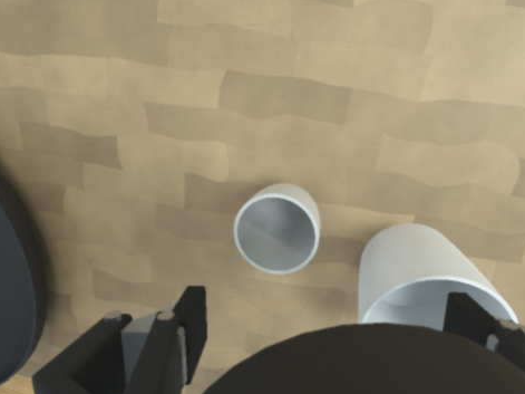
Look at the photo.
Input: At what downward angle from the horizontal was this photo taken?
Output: around 69 deg
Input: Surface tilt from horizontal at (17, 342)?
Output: around 26 deg
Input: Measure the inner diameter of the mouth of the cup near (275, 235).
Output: around 1.7 in
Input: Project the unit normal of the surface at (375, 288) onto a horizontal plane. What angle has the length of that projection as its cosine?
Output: around 1 deg
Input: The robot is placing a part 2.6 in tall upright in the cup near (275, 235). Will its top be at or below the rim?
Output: no
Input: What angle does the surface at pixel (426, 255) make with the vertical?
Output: around 2 deg
